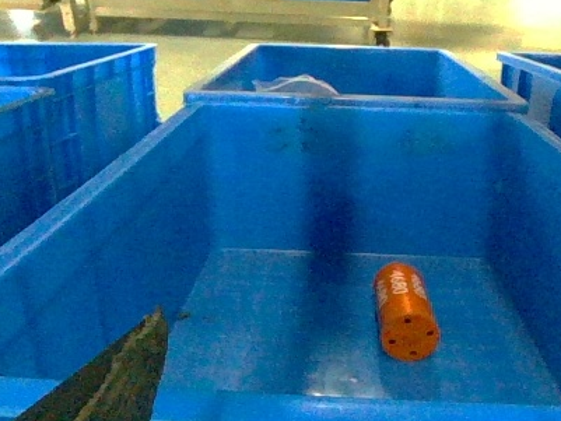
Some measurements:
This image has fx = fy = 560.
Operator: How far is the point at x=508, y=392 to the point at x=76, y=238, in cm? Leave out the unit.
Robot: 31.1
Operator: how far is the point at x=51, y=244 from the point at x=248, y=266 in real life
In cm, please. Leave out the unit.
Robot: 31.1
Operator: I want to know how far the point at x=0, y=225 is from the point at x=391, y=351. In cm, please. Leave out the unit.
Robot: 35.6
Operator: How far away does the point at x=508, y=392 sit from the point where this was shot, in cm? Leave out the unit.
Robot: 39.5
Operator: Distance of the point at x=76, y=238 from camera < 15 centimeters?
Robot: no
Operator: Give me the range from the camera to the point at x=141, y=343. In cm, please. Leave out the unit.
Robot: 9.2
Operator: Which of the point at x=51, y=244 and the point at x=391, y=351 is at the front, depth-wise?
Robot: point at x=51, y=244
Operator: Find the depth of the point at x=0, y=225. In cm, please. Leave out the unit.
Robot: 51.5
